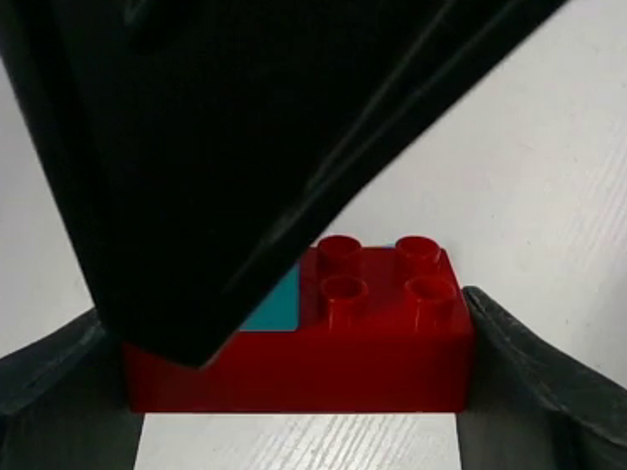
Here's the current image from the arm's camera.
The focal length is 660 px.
**Question:** What is the distance between the camera and the spot at x=558, y=134? [inches] Tell me briefly.
**Answer:** I'd say 14.2 in.

**Question:** Depth of the spot at x=572, y=261 from the viewer? [inches] Tell me briefly.
**Answer:** 13.2 in or so.

**Question:** distance from camera to the spot at x=58, y=4? [inches] Tell me briefly.
**Answer:** I'd say 1.9 in.

**Question:** Camera-to-spot at x=257, y=459 range? [inches] Tell me briefly.
**Answer:** Depth: 14.1 in.

